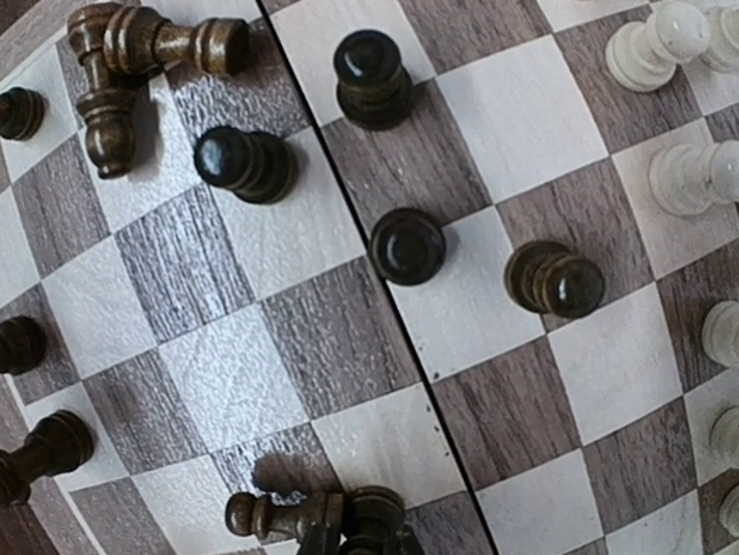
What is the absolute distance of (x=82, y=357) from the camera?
113mm

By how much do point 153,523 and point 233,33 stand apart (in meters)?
0.131

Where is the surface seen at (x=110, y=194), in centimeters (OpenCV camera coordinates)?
(-6.5, -2.1, 10.7)

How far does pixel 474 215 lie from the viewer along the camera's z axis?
0.325 feet

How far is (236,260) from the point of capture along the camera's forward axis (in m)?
0.105

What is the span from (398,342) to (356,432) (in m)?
0.024

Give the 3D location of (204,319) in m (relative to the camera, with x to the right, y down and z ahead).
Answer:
(-0.039, 0.010, 0.108)

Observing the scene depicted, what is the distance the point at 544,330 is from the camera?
0.329ft

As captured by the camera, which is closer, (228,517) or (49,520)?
(228,517)

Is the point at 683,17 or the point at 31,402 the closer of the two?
the point at 683,17

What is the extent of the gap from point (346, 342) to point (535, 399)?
4.5cm

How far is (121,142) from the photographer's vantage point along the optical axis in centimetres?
9.5

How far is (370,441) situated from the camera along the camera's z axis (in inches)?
4.20

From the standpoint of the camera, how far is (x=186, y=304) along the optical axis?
0.108 meters

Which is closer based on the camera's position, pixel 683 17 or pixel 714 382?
pixel 683 17

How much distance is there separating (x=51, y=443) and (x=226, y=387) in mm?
54

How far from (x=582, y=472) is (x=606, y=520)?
0.019m

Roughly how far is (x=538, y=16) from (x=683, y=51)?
0.036 m

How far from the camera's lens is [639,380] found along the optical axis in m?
0.100

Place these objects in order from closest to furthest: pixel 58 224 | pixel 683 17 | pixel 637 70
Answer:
pixel 683 17
pixel 637 70
pixel 58 224

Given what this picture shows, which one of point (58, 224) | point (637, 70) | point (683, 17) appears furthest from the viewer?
point (58, 224)

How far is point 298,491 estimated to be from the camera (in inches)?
4.34

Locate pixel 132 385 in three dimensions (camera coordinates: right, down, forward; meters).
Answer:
(-0.062, 0.028, 0.112)
